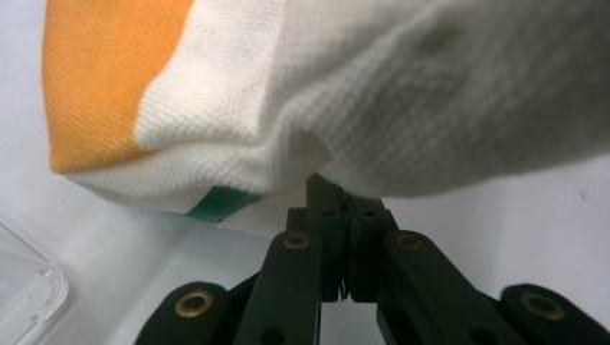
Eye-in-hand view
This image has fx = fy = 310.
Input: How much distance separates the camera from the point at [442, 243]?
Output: 12.1 cm
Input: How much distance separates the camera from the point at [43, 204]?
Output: 11.8 cm
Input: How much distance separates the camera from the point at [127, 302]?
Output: 10.3 cm
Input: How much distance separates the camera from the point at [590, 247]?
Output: 12.4 cm
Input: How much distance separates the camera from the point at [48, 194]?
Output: 12.0 cm
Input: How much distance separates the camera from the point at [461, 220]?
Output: 12.7 cm
